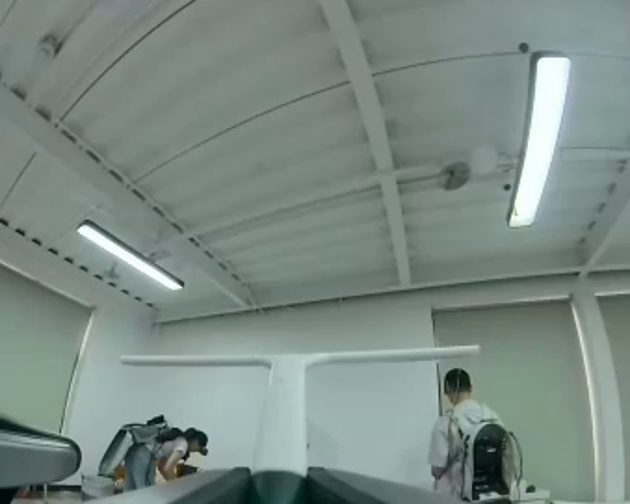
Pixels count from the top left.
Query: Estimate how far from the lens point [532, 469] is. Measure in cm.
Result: Approximately 160.0 centimetres
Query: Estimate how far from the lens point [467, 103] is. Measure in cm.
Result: Approximately 150.5 centimetres
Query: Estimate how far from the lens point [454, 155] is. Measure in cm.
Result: Approximately 179.8 centimetres
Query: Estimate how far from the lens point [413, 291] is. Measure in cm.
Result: Approximately 289.9 centimetres
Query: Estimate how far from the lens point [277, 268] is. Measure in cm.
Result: Approximately 300.0 centimetres
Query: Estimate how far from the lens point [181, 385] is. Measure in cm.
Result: Approximately 317.1 centimetres
